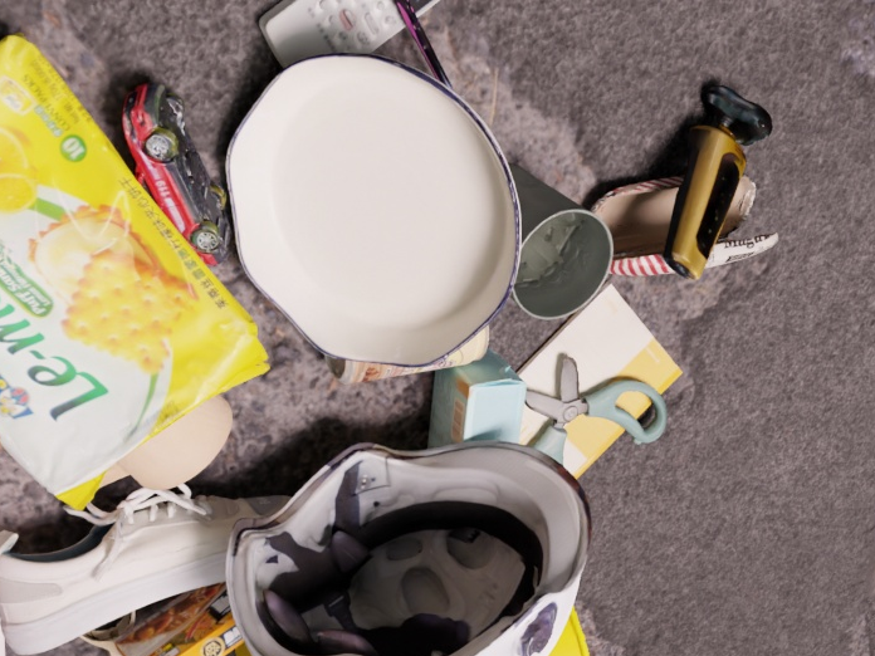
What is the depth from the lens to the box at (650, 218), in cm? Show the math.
Edges: (610, 263), (779, 238)
Actual size parallel to the image plane ≈ 13.8 cm
Size in the image = √((779 - 610)² + (263 - 238)²) = 171 px
Focal length ≈ 1150 px
Distance = focal length · actual size / size in the image = 1150 · 13.8 / 171 = 92.8 cm
